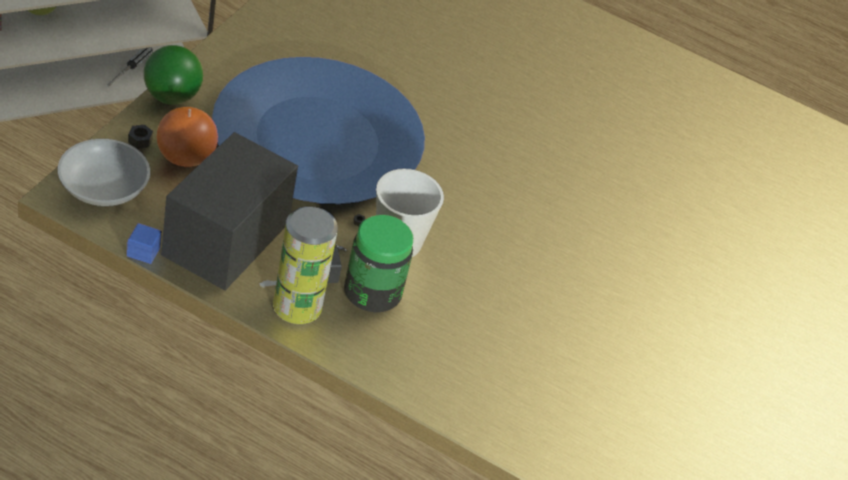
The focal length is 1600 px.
[request] From where this photo was taken, how far away is the cup? Give it in cm. No need to be exact. Format: JSON
[reply] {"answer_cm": 182}
[request] the can how wide
Give it in cm. No need to be exact. Format: JSON
[reply] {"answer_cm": 5}
[request] I'd like to know the distance between the cup near (410, 201) and the bowl near (103, 171). Give it in cm. No need to be exact. Format: JSON
[reply] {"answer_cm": 35}
[request] For a two-finger grasp, how wide is the bowl near (103, 171)? Give it in cm. No need to be exact. Format: JSON
[reply] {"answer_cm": 10}
